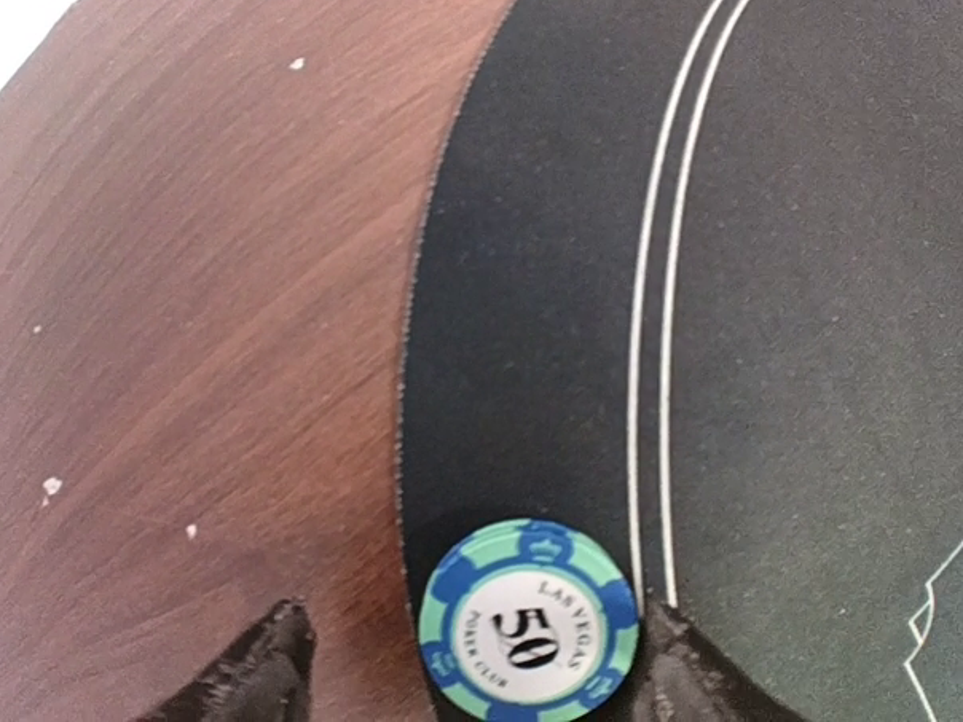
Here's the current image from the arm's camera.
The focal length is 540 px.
### Need the left-right offset of the blue poker chip at (528,627) wrt the fingertips. Give it in cm.
1.0 cm to the right

### Estimate how far from the lens the blue poker chip at (528,627) is. Give it in cm.
8.7 cm

### From the hand camera, give the blue poker chip at (528,627)'s vertical offset from the gripper centerline. Give it in cm.
0.7 cm up

